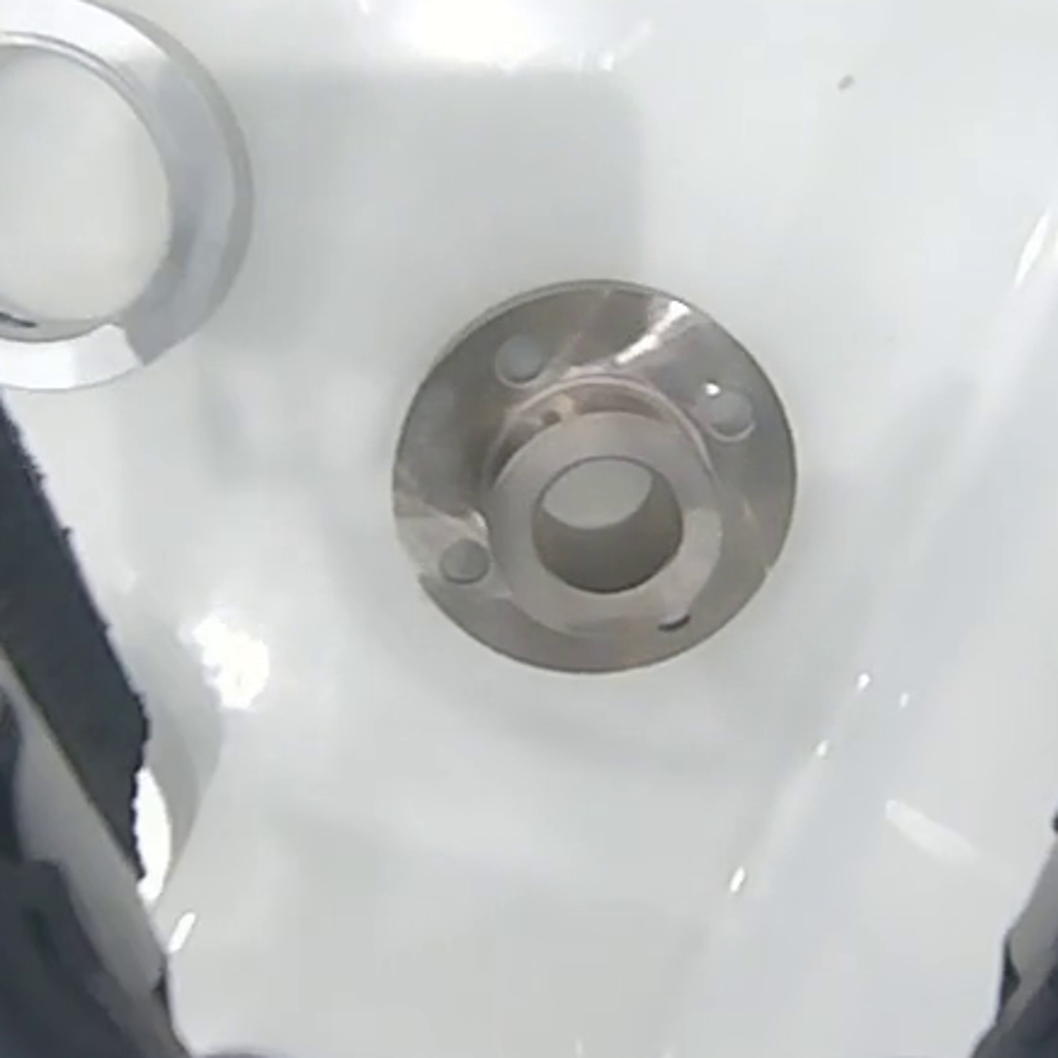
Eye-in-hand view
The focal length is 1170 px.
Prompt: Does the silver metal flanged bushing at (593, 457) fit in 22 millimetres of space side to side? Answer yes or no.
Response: No

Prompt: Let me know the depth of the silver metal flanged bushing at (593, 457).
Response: 0.149 metres, roughly.

